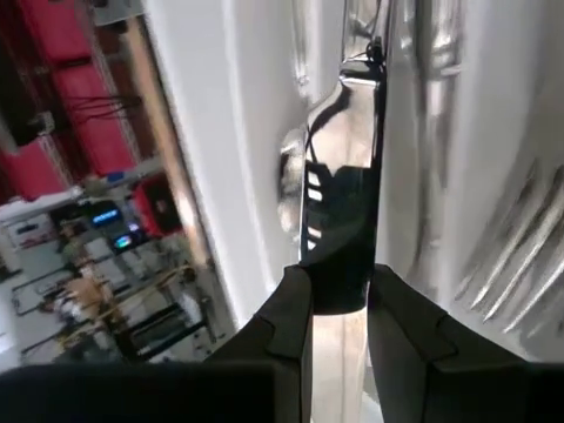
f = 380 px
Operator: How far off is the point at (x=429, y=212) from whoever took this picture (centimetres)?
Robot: 14.6 centimetres
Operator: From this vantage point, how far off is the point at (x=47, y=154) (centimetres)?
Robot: 184.4 centimetres
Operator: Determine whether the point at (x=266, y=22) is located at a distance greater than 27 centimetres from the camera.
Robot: No
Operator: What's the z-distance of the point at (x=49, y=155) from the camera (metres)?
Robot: 1.852 metres
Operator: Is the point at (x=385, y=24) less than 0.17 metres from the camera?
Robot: Yes
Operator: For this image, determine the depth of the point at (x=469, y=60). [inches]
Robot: 4.4 inches
